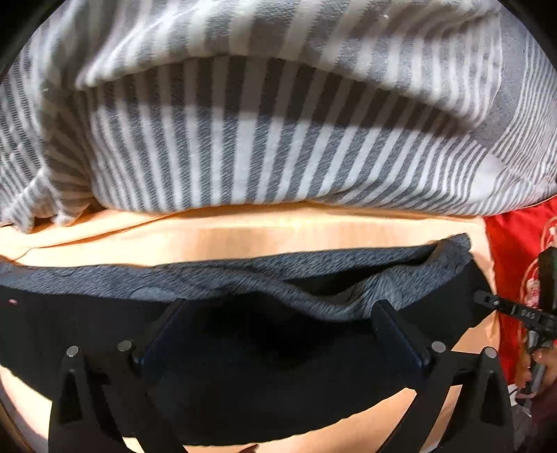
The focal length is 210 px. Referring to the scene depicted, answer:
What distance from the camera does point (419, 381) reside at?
0.173ft
